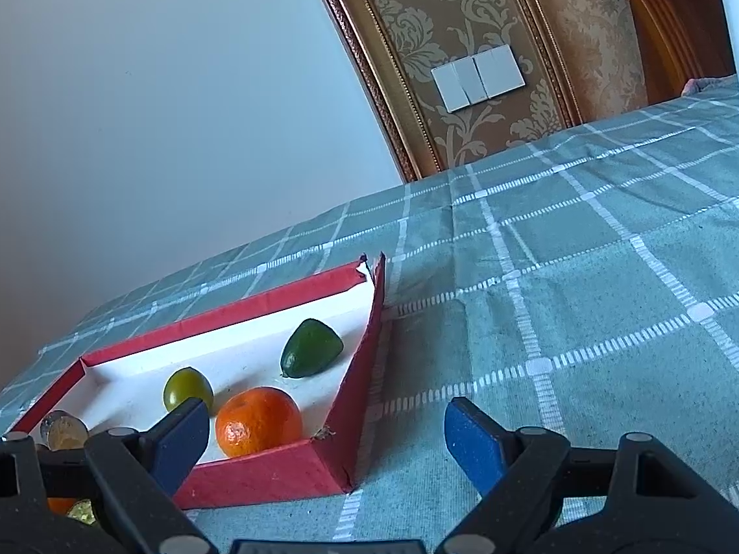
Nudging the green tomato located at (187, 383) so it sits nearer the image's vertical centre line means moving it which way, right or left?
A: right
B: left
Answer: A
Looking at this photo's reflection in a mirror, which side of the picture is the red box located at (114, 385) on, right or left?
A: right
B: left
Answer: A
A vertical line starts at the photo's centre and slides sideways. To reach a side edge without ever crossing the red box located at (114, 385), which way should it slide, left or right?
A: right
B: left
Answer: A
